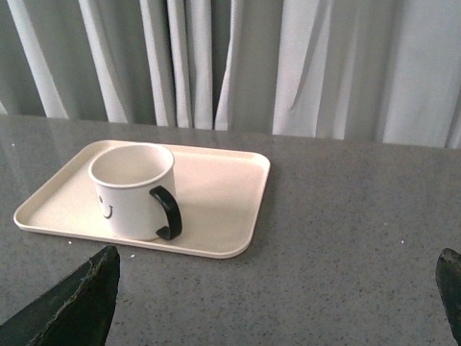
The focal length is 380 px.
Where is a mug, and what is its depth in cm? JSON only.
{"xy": [133, 175], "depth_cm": 48.3}
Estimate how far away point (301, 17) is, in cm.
54.2
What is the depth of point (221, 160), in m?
0.61
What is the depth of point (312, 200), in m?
0.52
